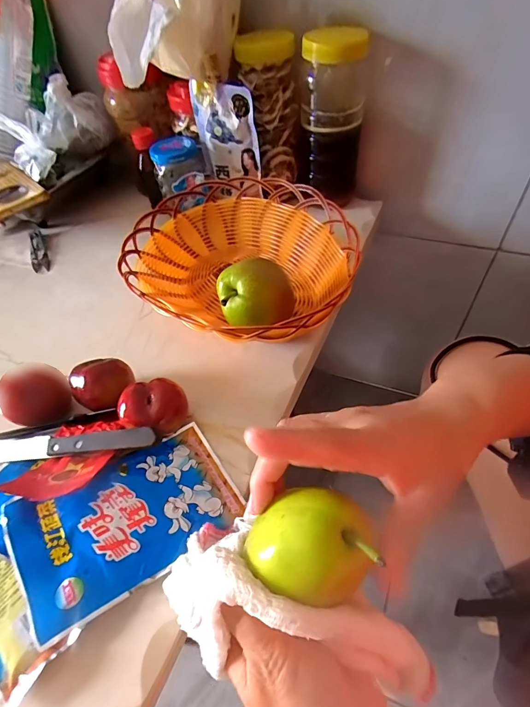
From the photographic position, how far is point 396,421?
0.624ft

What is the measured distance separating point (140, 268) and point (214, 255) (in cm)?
9.9

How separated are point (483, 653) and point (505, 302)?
57.4cm

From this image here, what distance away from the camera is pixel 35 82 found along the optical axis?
618 millimetres

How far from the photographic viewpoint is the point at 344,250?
14.02 inches

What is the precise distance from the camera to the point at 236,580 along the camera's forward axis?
16.1 centimetres

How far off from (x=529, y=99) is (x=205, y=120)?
49.6cm

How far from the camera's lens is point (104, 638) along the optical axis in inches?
8.20

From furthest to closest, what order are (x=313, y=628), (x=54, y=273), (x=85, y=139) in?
(x=85, y=139), (x=54, y=273), (x=313, y=628)

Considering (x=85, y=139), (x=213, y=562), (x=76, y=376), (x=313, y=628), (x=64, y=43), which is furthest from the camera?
(x=64, y=43)

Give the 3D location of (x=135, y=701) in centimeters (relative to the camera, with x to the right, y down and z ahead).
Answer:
(-7.7, 20.6, 18.8)

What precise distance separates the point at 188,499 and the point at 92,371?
139mm

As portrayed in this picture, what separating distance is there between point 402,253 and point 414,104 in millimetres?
213

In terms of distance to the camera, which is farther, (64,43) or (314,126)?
(64,43)

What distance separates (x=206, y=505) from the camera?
0.25 meters

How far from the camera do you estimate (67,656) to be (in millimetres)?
204

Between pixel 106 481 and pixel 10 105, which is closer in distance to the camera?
pixel 106 481

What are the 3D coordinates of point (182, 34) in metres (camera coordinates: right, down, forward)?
(-0.083, -0.321, 0.410)

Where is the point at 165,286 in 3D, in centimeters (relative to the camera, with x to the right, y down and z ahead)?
(-10.8, -6.8, 40.3)

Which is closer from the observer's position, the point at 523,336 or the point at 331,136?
the point at 331,136

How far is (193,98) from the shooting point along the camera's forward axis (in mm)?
474

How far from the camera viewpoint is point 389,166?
54.6 centimetres

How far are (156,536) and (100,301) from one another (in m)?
0.31
